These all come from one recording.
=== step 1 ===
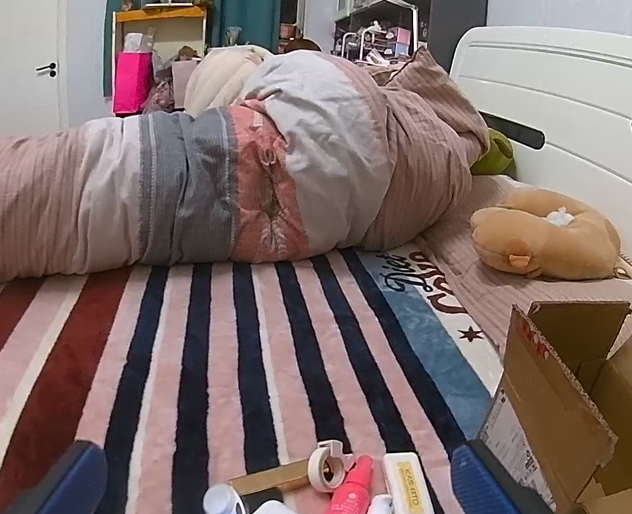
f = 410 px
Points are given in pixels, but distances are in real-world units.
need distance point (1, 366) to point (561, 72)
Around 52.7 inches.
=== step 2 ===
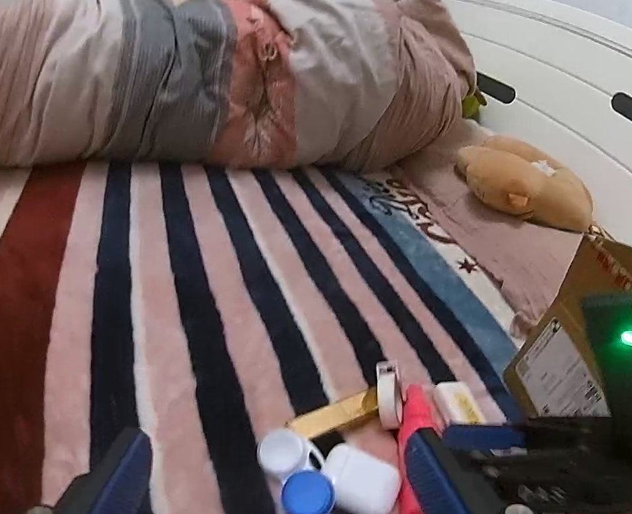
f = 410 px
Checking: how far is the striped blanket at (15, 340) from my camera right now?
About 9.1 inches from the camera.
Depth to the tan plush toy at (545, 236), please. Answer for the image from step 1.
Around 22.5 inches.
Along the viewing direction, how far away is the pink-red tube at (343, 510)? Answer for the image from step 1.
Looks like 10.8 inches.
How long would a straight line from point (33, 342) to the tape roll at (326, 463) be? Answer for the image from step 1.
About 15.9 inches, straight-line.
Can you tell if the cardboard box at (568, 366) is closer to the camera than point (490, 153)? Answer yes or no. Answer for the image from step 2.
yes
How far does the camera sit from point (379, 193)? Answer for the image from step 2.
Maybe 27.7 inches.
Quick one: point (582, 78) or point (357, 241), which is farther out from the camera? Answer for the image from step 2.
Point (582, 78).
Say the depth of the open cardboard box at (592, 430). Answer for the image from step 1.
It's roughly 7.7 inches from the lens.
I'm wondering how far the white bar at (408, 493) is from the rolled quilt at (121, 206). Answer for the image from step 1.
I get 20.7 inches.
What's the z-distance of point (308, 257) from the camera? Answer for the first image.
28.7 inches from the camera.
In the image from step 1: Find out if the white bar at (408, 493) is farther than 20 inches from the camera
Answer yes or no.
no
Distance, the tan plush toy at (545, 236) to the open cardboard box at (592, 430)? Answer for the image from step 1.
Best guess: 17.3 inches.
